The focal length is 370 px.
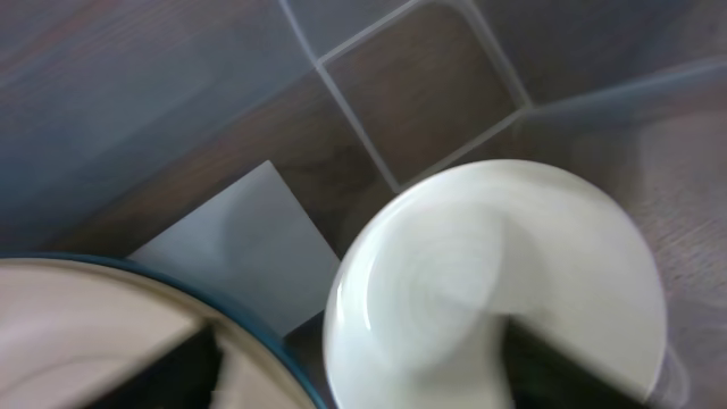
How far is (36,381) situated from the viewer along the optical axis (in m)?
0.144

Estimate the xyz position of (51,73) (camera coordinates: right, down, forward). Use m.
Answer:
(-0.140, -0.059, 0.163)

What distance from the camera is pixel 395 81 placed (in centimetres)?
17.2

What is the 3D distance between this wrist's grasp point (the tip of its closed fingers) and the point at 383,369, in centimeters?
7.4

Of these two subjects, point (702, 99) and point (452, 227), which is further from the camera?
point (702, 99)

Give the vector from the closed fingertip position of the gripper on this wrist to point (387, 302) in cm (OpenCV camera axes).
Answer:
(1.1, 0.8, 6.4)

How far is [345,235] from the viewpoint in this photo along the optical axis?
175 millimetres

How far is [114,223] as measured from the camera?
0.554ft

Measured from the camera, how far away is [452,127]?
0.574 feet

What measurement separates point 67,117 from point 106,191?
0.037 m

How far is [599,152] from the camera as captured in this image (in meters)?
0.181

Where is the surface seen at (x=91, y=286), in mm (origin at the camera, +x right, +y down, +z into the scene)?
(-85, 25, 113)

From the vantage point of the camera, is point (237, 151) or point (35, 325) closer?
point (35, 325)

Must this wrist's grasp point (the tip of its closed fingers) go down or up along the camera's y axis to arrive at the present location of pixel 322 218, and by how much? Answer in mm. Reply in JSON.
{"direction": "up", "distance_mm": 27}

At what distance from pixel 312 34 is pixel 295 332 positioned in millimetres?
140

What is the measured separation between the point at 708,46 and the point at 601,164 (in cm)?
7.9

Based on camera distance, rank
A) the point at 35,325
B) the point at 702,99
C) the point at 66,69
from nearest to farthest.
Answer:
the point at 35,325
the point at 66,69
the point at 702,99

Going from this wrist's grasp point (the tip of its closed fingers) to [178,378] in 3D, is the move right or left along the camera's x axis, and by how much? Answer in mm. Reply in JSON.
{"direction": "left", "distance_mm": 33}

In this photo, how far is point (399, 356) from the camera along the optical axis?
0.526 ft

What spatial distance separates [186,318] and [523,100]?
0.554 ft

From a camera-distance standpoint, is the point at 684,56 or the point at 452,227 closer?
the point at 452,227

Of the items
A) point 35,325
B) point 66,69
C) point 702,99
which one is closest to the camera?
point 35,325

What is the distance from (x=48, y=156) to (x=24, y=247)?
1.70 inches

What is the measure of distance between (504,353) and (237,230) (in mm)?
129

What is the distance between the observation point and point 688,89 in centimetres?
18.3

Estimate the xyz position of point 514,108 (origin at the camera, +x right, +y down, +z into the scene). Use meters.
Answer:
(0.071, -0.047, 0.176)

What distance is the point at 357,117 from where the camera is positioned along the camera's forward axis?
0.565 feet
